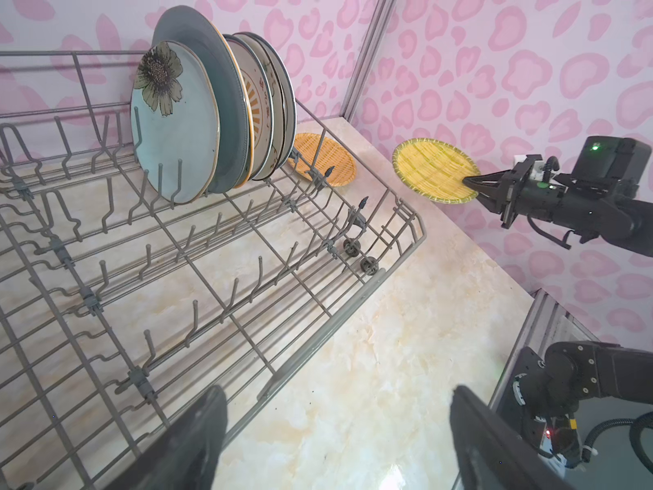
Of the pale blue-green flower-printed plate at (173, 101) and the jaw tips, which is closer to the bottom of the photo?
the jaw tips
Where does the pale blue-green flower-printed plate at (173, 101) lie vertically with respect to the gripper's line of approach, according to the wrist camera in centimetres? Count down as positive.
-8.5
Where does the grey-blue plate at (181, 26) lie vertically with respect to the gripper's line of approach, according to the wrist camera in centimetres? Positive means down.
-16.5
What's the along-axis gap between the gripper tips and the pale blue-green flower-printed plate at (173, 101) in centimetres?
37.2
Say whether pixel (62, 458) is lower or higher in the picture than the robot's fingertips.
lower
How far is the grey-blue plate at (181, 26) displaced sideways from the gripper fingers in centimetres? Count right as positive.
-19.1
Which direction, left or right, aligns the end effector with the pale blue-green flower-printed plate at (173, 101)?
left
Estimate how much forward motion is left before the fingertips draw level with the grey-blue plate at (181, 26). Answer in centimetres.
37.1
